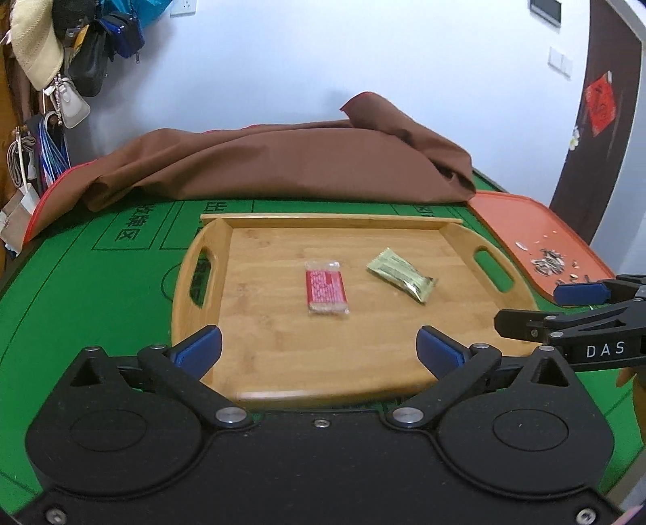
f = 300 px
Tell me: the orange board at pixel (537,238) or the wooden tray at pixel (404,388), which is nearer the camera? The wooden tray
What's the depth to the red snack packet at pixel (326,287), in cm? 29.7 centimeters
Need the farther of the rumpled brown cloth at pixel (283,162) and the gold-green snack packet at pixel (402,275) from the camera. The rumpled brown cloth
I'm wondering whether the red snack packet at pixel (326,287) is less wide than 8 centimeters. Yep
